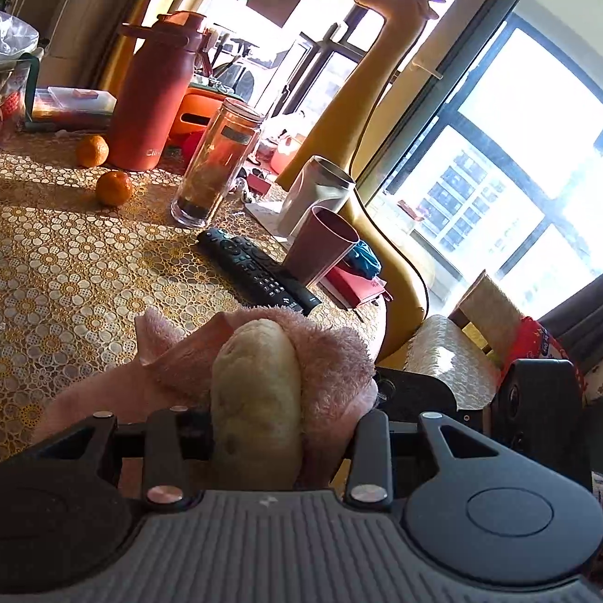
In a y-up frame laid over the photo, is the y component of the offset vector from the red flask toward the maroon cup positive or negative? Answer: negative
Once the picture is rotated 180 degrees, which would have the larger top-origin y pixel value, the red flask or the maroon cup? Answer: the red flask
Which side of the image centre is crowded by the red flask, right or left? Answer: left
Sorting detections by x descending, would the red flask come after or before an object sitting exactly at the image centre? Answer: after
